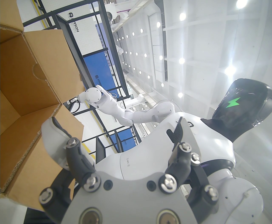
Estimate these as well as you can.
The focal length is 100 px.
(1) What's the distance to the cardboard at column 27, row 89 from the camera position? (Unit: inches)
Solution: Looking through the camera, the cardboard at column 27, row 89 is about 12.1in away.
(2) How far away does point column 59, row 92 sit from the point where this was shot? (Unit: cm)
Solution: Point column 59, row 92 appears at a camera distance of 35.2cm.
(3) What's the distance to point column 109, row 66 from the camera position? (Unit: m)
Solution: Looking through the camera, point column 109, row 66 is about 2.913m away.
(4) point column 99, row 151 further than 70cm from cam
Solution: Yes
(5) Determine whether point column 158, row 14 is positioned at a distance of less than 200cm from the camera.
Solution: No
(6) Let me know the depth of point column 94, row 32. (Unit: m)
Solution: Point column 94, row 32 has a depth from the camera of 2.288m.
